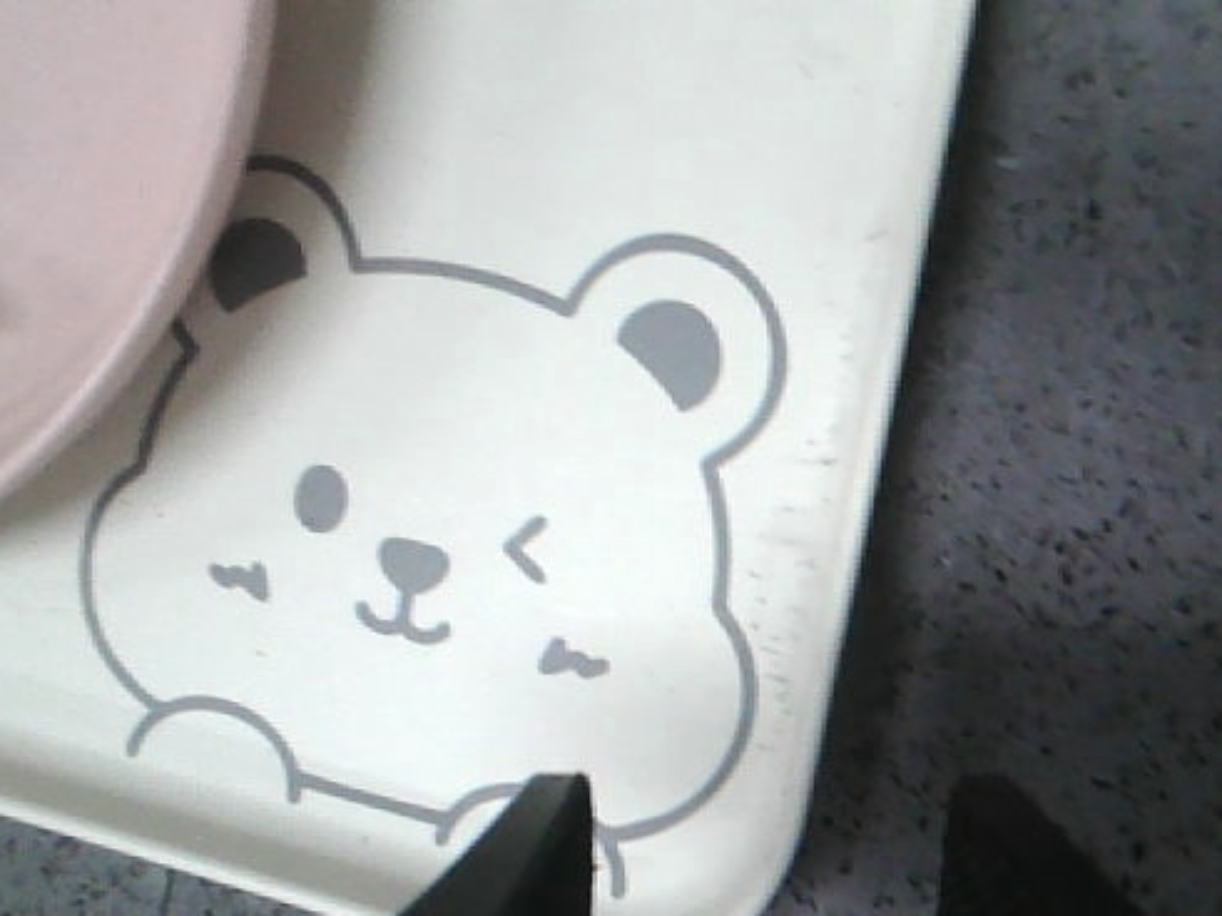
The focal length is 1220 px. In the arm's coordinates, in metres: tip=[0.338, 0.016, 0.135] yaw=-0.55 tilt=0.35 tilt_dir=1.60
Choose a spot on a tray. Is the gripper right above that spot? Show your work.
Tray: at (479, 491)
Spot straight below the gripper: (847, 727)
Gap right in the image ≈ -0.058 m
Gap up in the image ≈ 0.034 m
Image right, in the arm's axes = (cos(yaw), sin(yaw)) = (cos(-0.55), sin(-0.55)) = (0.853, -0.523)
Image up, in the arm's axes = (-sin(yaw), cos(yaw)) = (0.523, 0.853)
Move = gap right × image right + gap up × image up = -0.058 × (0.853, -0.523) + 0.034 × (0.523, 0.853) = (-0.032, 0.059) m
Target = tip + move = (0.338, 0.016) + (-0.032, 0.059) = (0.306, 0.075) m
Length of the move = √((-0.032)² + 0.059²) = 0.067 m
Lined up (within 0.02 m)? 0.067 ≥ 0.02, so no
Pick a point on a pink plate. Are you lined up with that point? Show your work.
Pink plate: at (118, 105)
Spot straight below the gripper: (847, 727)
Gap right in the image ≈ -0.118 m
Gap up in the image ≈ 0.093 m
Image right, in the arm's axes = (cos(yaw), sin(yaw)) = (cos(-0.55), sin(-0.55)) = (0.853, -0.523)
Image up, in the arm's axes = (-sin(yaw), cos(yaw)) = (0.523, 0.853)
Move = gap right × image right + gap up × image up = -0.118 × (0.853, -0.523) + 0.093 × (0.523, 0.853) = (-0.052, 0.141) m
Target = tip + move = (0.338, 0.016) + (-0.052, 0.141) = (0.286, 0.157) m
Length of the move = √((-0.052)² + 0.141²) = 0.150 m
Lined up (within 0.02 m)? 0.150 ≥ 0.02, so no
